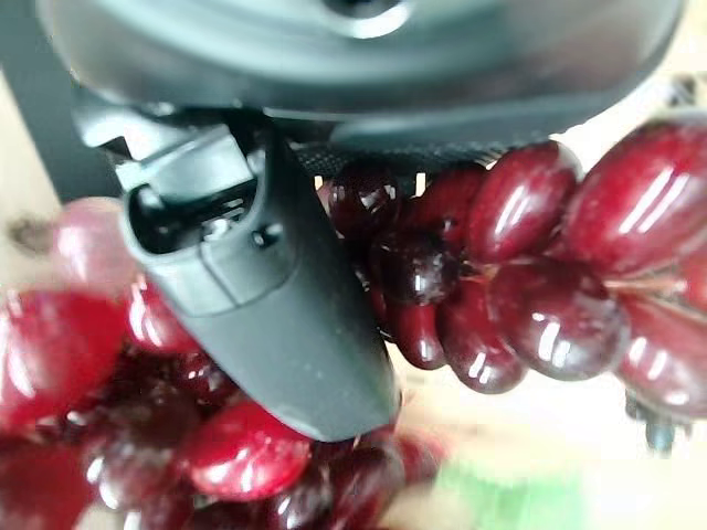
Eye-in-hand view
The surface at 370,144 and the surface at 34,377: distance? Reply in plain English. Best guess: 9.2 cm.
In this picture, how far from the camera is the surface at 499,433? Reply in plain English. I'd say 36.2 cm.
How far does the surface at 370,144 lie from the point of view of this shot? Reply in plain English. The camera is 6.2 cm from the surface at 370,144.
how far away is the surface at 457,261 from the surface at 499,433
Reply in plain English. Best guess: 35.4 cm.
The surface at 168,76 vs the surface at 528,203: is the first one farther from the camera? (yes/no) No
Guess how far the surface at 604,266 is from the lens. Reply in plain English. Close to 6.7 cm.
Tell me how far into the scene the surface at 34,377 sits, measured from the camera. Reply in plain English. Approximately 7.7 cm.
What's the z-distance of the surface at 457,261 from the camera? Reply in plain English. 8.3 cm, roughly.
